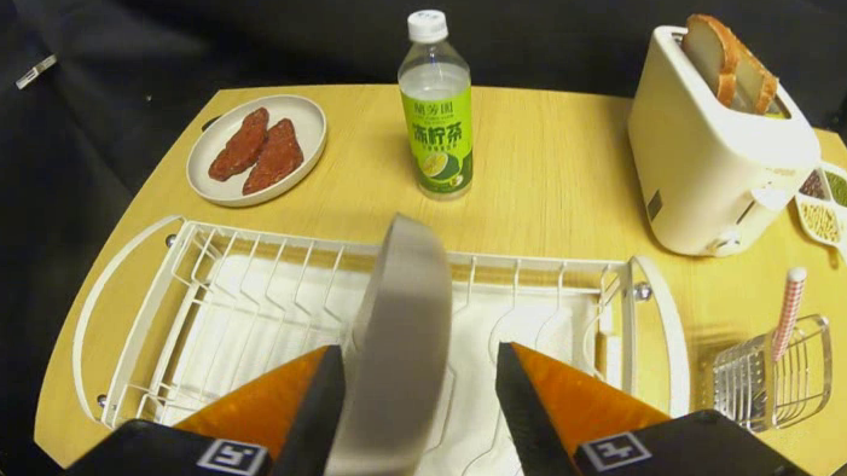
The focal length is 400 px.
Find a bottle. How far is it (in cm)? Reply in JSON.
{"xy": [437, 73], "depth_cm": 29.8}
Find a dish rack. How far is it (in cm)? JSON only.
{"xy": [254, 294], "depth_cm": 35.4}
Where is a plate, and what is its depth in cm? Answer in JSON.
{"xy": [286, 106], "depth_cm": 54.2}
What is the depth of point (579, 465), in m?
0.061
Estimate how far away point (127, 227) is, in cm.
44.2
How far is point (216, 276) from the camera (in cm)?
34.0
